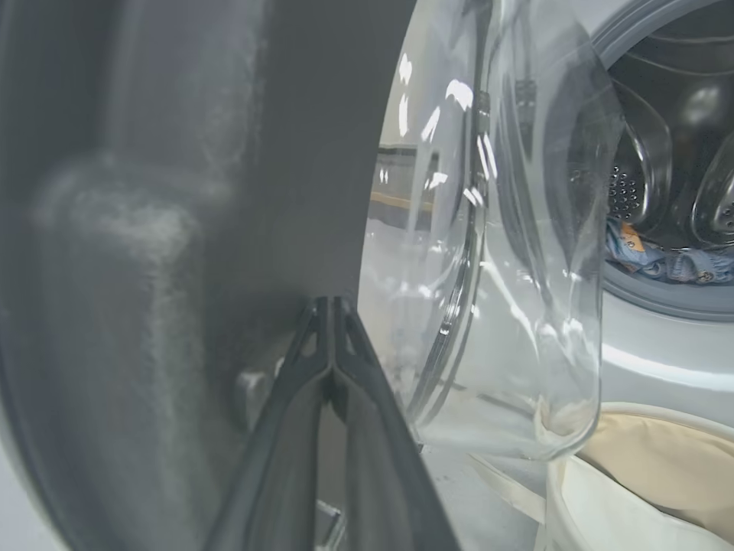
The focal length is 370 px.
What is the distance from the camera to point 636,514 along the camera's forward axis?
49.2 cm

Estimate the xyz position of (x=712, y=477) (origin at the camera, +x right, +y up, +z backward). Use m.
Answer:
(0.437, -0.254, -0.459)

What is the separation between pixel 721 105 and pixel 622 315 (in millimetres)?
463

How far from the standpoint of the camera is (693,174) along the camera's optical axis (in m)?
0.71

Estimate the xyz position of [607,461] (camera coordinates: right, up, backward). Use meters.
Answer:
(0.334, -0.258, -0.513)

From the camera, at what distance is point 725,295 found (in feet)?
1.41

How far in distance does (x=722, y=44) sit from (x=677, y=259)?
0.42 meters

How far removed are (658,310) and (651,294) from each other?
22mm

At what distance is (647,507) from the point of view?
50.3cm

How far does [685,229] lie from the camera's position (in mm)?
758

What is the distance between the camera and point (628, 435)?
491 millimetres

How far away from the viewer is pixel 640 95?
2.341 ft

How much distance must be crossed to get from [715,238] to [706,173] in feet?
0.41

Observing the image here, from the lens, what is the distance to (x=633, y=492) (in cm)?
51.4

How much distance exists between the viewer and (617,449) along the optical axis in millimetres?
502

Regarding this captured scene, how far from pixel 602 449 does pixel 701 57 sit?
66.0 cm

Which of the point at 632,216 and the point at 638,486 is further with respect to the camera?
the point at 632,216

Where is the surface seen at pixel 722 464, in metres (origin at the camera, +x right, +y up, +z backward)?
(0.440, -0.233, -0.450)

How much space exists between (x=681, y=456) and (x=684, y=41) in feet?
2.16
